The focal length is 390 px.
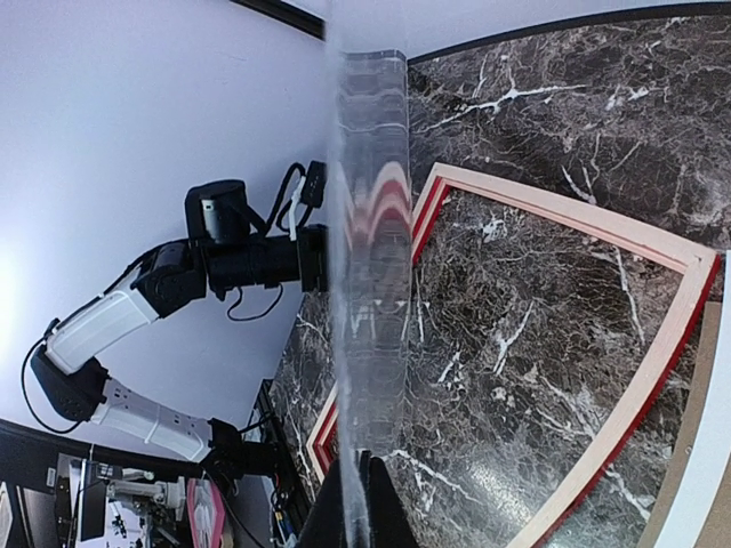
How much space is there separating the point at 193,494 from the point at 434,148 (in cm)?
118.2

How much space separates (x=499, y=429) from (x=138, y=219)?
2.173 feet

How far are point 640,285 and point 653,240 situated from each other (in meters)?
0.034

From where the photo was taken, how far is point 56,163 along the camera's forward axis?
1.775 ft

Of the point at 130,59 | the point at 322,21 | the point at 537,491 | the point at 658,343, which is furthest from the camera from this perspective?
the point at 322,21

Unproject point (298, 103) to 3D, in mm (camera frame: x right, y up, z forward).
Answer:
(-106, 324, 686)

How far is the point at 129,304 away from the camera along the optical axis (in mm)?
403

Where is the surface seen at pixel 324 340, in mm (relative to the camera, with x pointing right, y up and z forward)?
(-49, -106, 628)

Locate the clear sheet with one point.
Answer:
(371, 228)

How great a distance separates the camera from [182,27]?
0.561 m

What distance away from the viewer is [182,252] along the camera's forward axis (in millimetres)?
423

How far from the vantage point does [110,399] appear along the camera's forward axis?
18.71 inches

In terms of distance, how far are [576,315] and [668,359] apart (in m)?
0.084

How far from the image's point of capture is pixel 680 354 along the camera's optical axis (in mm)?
185

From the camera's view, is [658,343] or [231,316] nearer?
[658,343]

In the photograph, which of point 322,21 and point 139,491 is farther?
point 139,491

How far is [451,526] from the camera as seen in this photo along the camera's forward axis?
30.0 cm

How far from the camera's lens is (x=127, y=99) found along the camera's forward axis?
0.565 m
